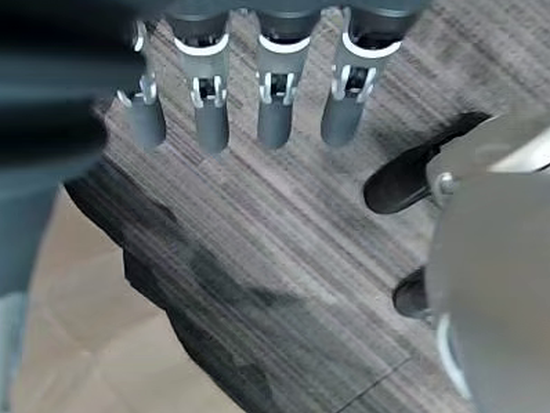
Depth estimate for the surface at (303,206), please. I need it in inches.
24.9 in
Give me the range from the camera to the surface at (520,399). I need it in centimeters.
18.1 cm
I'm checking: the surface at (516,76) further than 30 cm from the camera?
Yes
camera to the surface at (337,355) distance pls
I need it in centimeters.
67.1 cm
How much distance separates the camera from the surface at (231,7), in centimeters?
8.8 cm
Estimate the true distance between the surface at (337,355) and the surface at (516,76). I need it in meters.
0.436 m
